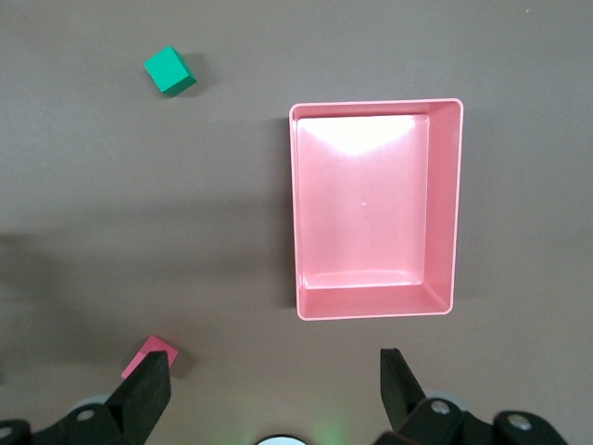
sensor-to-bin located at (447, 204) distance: 54.9 cm
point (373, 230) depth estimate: 62.8 cm
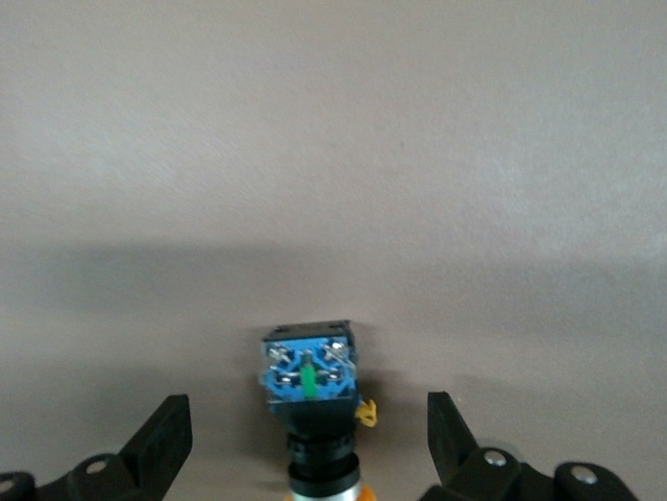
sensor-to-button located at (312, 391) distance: 15.1 cm
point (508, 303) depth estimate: 17.1 cm
